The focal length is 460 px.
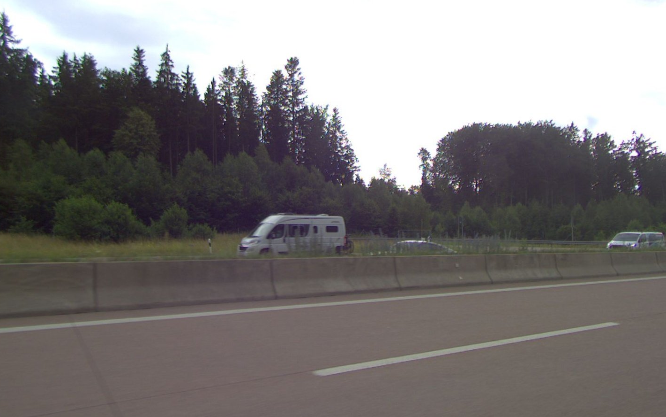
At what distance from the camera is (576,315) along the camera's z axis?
8347mm

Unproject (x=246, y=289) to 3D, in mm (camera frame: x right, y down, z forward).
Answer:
(-1772, 1567, 9218)

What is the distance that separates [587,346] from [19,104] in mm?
78355

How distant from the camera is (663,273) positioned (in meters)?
17.1

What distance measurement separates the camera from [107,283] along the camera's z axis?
786 centimetres

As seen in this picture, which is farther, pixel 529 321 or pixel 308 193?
pixel 308 193

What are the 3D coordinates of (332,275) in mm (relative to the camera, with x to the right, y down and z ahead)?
(-27, 1485, 10663)

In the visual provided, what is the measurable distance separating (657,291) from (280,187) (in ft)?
190

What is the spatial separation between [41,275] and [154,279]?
6.09 feet

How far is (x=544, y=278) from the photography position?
1430 centimetres

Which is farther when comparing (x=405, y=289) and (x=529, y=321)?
(x=405, y=289)

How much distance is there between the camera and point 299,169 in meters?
70.9

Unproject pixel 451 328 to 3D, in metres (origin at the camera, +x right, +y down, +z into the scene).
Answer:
(1.74, 1.71, 6.95)

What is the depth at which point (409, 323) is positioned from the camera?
7142 millimetres

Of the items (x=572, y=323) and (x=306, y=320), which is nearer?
(x=306, y=320)

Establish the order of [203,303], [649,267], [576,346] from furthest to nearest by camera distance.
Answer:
[649,267] → [203,303] → [576,346]

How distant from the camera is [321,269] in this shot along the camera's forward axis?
34.5ft

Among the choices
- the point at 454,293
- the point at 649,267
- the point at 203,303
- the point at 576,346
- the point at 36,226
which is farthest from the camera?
the point at 36,226

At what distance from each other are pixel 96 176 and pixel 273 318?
52082 millimetres

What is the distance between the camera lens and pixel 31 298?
7.09 metres

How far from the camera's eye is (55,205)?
1883 inches

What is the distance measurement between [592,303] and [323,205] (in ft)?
180

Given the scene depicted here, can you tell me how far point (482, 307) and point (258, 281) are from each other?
4.41 metres
